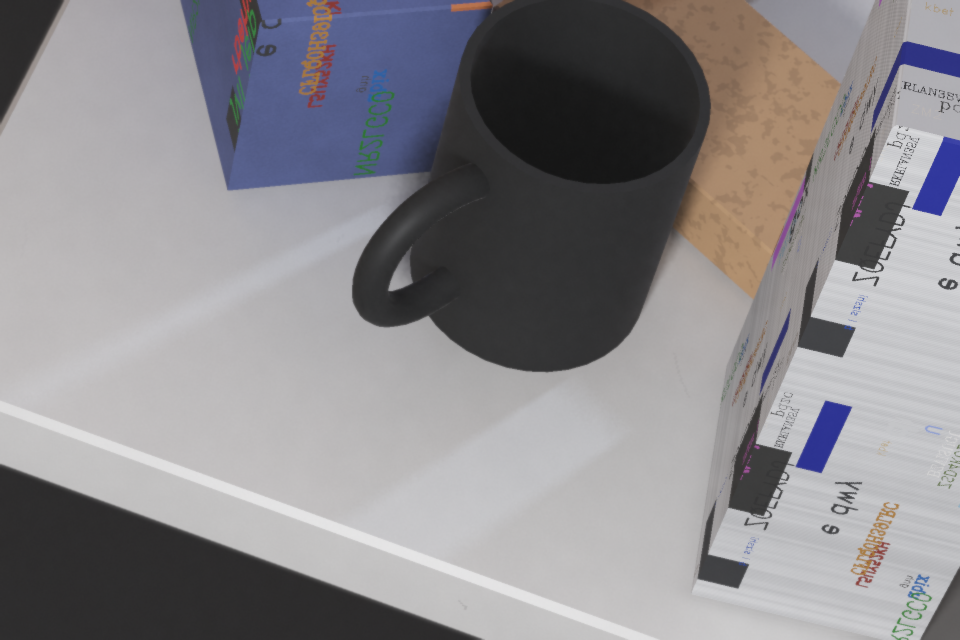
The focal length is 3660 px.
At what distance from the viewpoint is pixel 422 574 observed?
98.7 cm

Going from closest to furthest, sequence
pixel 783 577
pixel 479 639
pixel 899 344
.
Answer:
pixel 899 344 < pixel 783 577 < pixel 479 639

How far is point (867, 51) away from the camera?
0.893 metres

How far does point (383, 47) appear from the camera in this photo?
1.000m

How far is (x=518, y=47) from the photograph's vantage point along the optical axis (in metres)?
1.002

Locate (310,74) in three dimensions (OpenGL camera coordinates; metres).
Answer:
(-0.046, 0.067, -1.003)

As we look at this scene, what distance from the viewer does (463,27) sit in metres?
1.001

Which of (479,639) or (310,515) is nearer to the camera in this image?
(310,515)

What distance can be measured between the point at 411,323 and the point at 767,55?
0.138 meters

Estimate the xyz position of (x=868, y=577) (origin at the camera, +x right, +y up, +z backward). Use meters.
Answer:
(0.103, -0.068, -0.968)

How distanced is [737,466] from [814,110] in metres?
0.150

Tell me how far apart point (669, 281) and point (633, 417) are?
0.049 m

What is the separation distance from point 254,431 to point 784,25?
0.227 m

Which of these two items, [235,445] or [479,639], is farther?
[479,639]

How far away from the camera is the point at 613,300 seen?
39.50 inches

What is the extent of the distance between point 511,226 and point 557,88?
0.065m

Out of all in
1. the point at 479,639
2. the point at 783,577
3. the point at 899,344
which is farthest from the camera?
the point at 479,639

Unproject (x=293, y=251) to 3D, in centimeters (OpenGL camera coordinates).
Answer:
(-5.3, 1.9, -103.2)

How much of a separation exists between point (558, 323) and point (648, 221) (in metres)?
0.045

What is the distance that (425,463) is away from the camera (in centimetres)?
99.9

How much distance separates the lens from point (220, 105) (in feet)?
3.401

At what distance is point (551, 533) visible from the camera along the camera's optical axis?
0.994 meters
